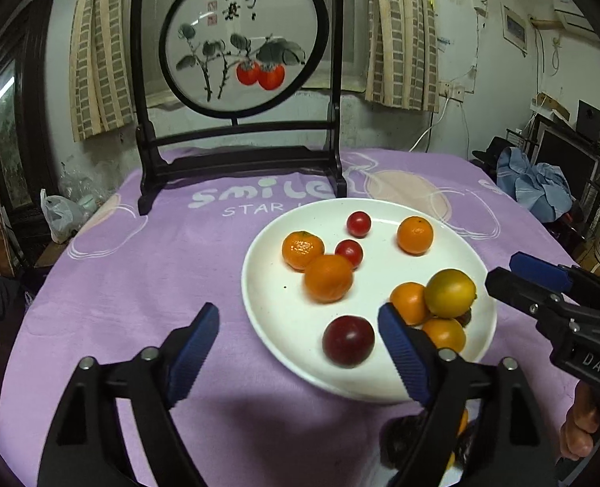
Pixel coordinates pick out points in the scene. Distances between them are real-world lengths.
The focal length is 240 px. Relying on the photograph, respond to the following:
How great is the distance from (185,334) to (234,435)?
4.27 inches

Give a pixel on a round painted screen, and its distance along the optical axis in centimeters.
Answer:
(238, 108), 33.9 centimeters

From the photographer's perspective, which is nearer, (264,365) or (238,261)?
(264,365)

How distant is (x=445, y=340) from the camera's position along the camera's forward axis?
0.479ft

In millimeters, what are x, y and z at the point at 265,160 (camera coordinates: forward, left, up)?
(408, 61, 146)

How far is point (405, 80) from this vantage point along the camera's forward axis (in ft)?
2.21

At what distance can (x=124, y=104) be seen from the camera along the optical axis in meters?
0.67

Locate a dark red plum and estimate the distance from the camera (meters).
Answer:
[348,342], 0.152 meters

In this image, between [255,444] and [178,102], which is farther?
[178,102]

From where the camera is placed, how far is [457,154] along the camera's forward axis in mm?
1055

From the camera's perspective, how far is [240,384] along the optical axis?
160mm

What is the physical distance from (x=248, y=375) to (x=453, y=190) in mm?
455

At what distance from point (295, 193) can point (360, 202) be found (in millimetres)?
111

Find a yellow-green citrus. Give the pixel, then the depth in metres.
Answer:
(450, 292), 0.148 metres

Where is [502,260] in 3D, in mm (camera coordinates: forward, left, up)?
(257, -289, -25)

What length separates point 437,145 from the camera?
1021mm

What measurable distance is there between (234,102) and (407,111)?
915 millimetres

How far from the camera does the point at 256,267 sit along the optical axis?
227mm

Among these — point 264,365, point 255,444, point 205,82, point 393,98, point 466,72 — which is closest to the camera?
point 255,444

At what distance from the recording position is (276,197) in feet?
1.19

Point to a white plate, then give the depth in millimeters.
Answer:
(282,305), 215 millimeters
